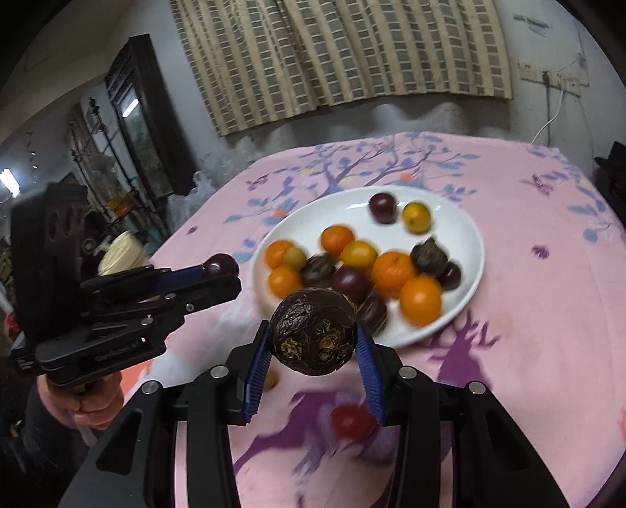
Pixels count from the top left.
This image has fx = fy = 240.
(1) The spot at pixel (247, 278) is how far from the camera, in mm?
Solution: It's roughly 315 mm from the lens.
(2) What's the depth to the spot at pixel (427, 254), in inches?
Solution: Close to 7.2 in.
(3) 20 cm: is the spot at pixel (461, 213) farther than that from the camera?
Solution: yep
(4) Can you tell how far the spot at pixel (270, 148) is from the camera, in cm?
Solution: I'd say 118.3 cm.
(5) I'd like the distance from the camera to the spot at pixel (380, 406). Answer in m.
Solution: It's 0.066 m away.
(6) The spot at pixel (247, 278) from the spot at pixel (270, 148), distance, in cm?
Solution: Approximately 110.0 cm.
